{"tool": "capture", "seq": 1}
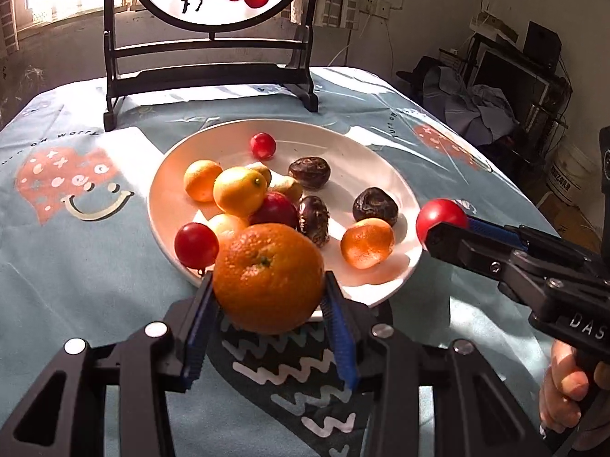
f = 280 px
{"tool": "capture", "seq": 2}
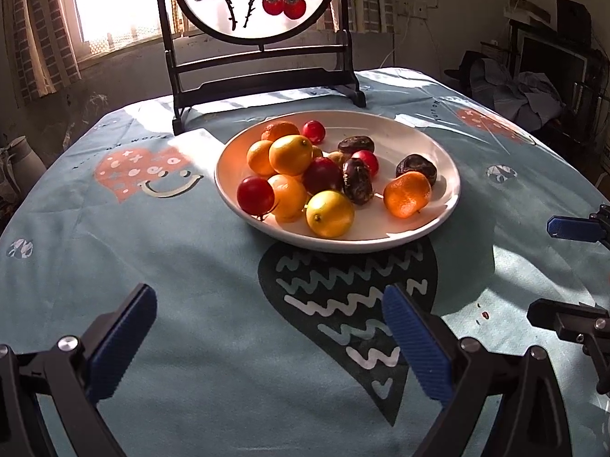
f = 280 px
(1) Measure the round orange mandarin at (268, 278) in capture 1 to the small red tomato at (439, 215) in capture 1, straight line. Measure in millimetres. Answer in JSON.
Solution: {"answer_mm": 95}
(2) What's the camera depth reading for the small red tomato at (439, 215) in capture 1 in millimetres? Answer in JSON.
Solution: {"answer_mm": 126}
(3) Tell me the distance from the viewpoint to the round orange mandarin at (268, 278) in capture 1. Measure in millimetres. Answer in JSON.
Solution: {"answer_mm": 96}
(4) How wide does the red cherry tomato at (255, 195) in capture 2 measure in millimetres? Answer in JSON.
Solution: {"answer_mm": 29}
